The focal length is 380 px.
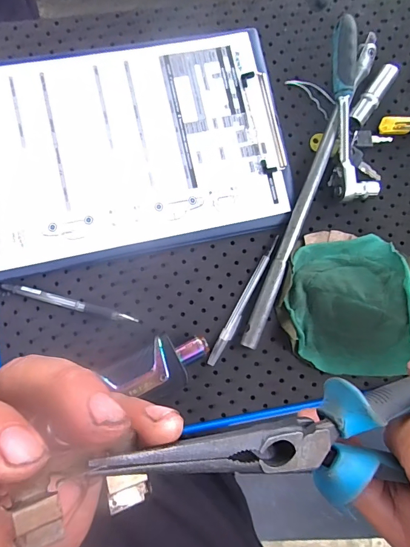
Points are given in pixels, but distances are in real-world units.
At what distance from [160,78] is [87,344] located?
29.8 centimetres

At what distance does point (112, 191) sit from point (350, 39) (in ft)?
0.964

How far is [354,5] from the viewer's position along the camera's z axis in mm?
464

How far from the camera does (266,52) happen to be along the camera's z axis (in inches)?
17.52

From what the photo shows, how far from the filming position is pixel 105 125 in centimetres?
41.1

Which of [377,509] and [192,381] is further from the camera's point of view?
[192,381]

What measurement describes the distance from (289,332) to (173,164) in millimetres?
217

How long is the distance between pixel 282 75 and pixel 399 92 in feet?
0.461

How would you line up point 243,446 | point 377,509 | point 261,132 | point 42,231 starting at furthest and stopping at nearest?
point 261,132 > point 42,231 > point 377,509 > point 243,446

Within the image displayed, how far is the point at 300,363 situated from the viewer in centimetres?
40.4

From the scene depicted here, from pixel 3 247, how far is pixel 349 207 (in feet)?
1.219

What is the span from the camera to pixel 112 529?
10.11 inches

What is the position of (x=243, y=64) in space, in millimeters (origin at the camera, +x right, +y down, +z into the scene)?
(43, -234, 433)

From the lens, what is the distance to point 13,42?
41.9cm

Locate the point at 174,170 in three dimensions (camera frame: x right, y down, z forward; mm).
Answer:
(-33, -111, 413)

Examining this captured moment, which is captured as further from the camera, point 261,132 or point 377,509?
point 261,132

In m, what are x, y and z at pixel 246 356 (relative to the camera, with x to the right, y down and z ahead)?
(0.044, 0.088, 0.403)

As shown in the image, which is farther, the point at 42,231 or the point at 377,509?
the point at 42,231

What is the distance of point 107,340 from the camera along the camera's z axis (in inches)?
15.44

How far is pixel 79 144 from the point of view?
404mm

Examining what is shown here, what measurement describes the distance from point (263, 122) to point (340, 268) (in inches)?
7.17

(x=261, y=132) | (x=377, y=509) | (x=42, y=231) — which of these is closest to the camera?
(x=377, y=509)

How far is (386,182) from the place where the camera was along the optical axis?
0.441 metres
